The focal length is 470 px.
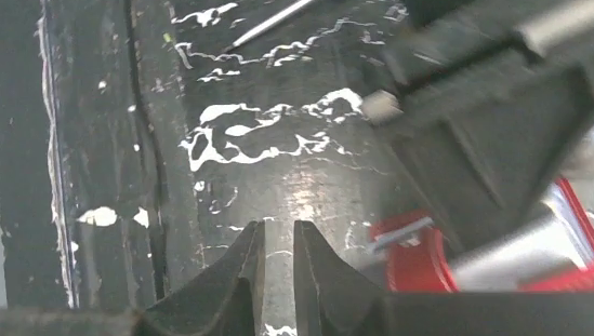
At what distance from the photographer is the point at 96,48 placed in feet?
1.06

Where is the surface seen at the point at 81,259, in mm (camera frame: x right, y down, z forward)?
(-147, 63, 315)

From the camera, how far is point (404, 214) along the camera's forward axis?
261 mm

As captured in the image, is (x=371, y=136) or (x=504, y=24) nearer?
(x=504, y=24)

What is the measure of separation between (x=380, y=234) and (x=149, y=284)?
0.504ft

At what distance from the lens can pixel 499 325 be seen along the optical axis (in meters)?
0.03

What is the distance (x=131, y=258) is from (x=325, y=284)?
0.813ft

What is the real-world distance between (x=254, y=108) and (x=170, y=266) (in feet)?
0.38

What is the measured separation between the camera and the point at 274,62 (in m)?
0.29

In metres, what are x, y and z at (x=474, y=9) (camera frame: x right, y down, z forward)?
(0.045, -0.040, 0.119)

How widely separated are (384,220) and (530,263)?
0.319ft

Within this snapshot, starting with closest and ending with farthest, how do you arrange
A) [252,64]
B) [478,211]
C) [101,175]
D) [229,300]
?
[229,300]
[478,211]
[252,64]
[101,175]

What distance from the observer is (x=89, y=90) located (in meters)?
0.32

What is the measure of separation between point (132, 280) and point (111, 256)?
2.2cm

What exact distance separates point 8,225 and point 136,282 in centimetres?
11.0

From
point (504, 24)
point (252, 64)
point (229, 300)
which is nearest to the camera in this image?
point (229, 300)

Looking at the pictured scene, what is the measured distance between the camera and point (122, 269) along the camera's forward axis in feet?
1.01

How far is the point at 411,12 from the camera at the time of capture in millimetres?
145

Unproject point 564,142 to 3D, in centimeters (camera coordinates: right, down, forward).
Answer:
(8.3, -0.8, 14.7)

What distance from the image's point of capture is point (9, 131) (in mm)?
334

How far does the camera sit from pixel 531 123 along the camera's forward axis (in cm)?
14.9

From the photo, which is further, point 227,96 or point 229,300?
point 227,96
